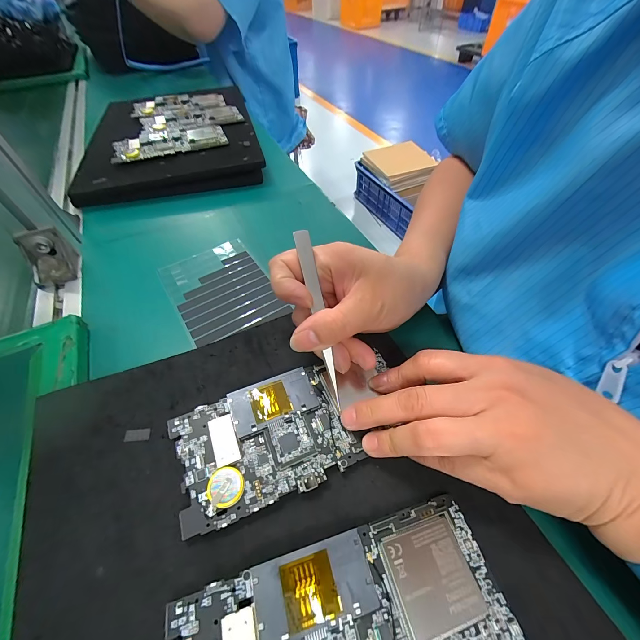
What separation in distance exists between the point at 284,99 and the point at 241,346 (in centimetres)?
105.1

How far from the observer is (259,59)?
0.808 m

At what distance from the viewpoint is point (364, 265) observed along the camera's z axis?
0.626ft

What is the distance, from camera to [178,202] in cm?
38.6

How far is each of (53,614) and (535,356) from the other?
302 mm

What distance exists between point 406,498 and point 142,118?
605 mm

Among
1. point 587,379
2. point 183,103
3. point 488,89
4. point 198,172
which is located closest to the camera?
point 587,379

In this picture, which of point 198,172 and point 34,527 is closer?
point 34,527

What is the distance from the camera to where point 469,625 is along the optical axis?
0.451 ft

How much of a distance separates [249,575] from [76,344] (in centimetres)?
21.1

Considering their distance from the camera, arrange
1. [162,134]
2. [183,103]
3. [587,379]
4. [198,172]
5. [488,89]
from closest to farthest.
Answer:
[587,379]
[488,89]
[198,172]
[162,134]
[183,103]

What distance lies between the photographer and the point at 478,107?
0.262m

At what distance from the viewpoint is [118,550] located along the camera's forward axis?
15.0 cm

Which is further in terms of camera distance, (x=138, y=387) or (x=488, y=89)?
(x=488, y=89)

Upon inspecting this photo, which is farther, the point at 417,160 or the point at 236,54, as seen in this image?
the point at 417,160

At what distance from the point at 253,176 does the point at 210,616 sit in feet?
1.407

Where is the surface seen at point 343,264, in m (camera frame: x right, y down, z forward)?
(0.015, -0.037, 0.192)

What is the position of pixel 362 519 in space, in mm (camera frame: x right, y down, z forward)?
(24, 114, 165)

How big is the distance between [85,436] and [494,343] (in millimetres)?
285

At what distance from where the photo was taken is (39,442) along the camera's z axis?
6.93 inches

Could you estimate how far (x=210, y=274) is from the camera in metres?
0.303

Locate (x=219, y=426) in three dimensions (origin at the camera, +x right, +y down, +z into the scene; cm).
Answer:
(-6.5, 6.9, 18.7)

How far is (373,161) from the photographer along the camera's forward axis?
4.592ft
